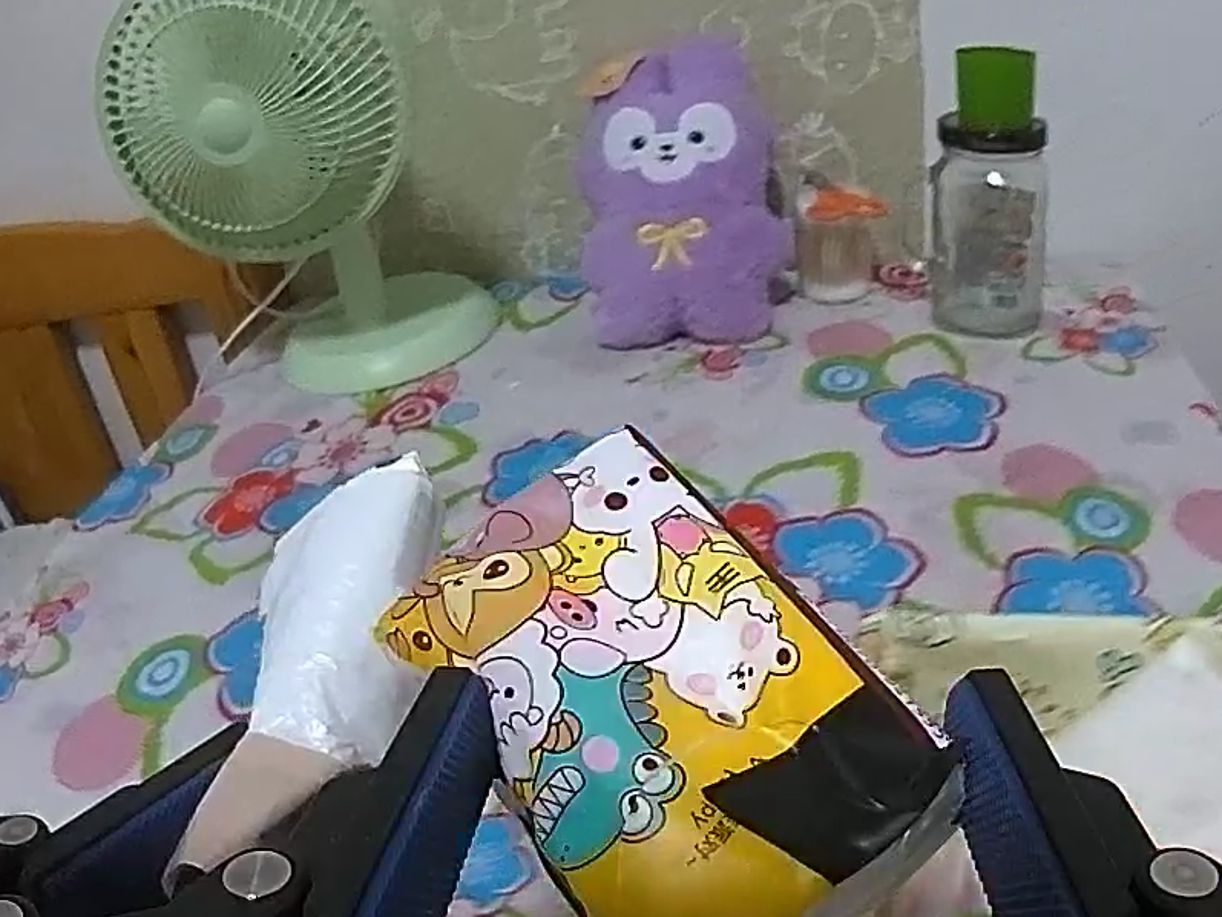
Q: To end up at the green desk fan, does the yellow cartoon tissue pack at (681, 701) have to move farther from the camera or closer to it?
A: farther
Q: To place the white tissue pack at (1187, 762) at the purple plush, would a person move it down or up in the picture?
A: up
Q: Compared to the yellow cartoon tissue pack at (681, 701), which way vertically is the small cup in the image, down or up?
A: up
